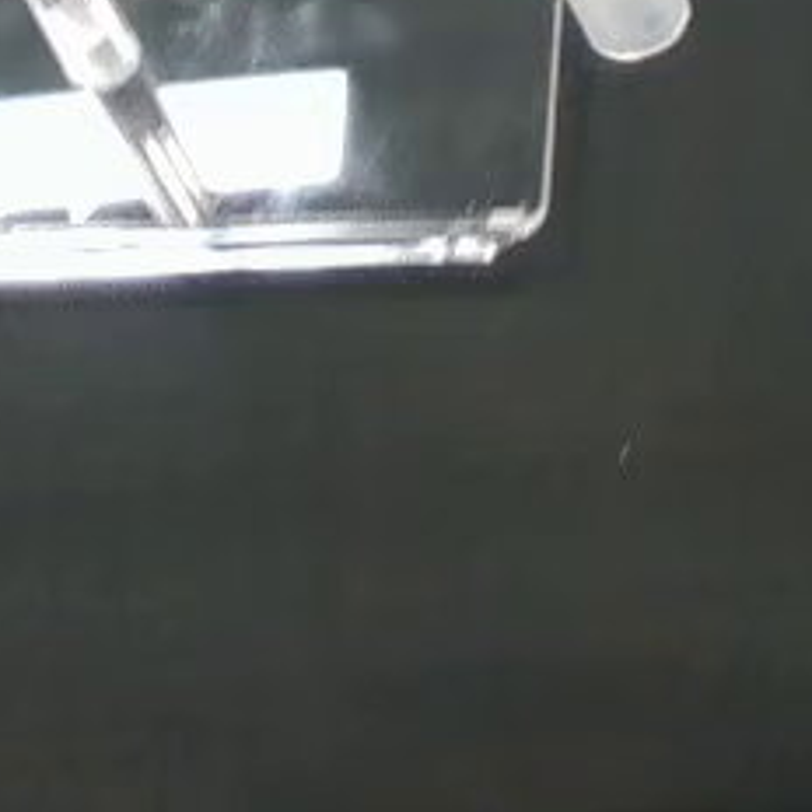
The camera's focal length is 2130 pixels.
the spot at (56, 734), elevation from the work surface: 0 cm
